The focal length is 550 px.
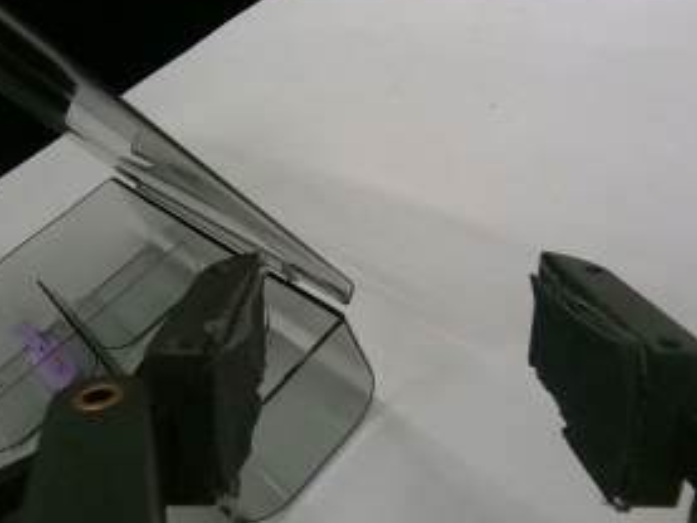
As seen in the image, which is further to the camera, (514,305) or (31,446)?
(31,446)

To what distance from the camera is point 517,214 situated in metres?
0.228

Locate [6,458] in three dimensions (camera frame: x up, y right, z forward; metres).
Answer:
(-0.083, -0.143, 0.229)

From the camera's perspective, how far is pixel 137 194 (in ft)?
0.852

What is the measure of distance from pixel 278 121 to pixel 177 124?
9.7cm

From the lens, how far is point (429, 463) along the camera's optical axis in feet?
0.549

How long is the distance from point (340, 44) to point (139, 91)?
19.4 centimetres

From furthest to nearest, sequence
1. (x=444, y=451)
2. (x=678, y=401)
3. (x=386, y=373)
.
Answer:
(x=386, y=373), (x=444, y=451), (x=678, y=401)

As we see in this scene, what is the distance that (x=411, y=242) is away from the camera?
23.7cm

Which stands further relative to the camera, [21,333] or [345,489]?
[21,333]

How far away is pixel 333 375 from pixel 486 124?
0.174 metres

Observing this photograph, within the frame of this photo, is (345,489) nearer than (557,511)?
No

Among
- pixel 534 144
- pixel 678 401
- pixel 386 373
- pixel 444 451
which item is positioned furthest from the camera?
pixel 534 144

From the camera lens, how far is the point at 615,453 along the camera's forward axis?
0.071m

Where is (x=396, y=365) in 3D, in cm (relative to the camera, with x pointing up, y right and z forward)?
(-3.7, 1.7, 19.6)

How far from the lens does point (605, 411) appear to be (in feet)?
0.239

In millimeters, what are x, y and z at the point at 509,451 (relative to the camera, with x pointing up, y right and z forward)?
(-56, 48, 161)

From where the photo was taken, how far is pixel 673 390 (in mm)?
66

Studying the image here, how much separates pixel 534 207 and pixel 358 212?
0.082 m

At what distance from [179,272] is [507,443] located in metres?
0.181

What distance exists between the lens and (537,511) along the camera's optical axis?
148mm

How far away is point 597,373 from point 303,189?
235 millimetres

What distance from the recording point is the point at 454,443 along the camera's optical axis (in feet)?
0.554
